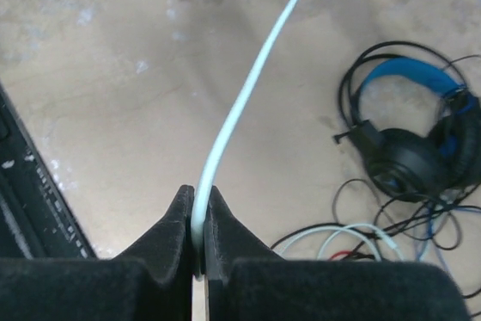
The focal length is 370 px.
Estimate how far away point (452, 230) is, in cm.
53.8
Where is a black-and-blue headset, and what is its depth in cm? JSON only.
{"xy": [417, 166], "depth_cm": 44.6}
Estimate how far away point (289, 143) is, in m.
0.534
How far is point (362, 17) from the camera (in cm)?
56.8
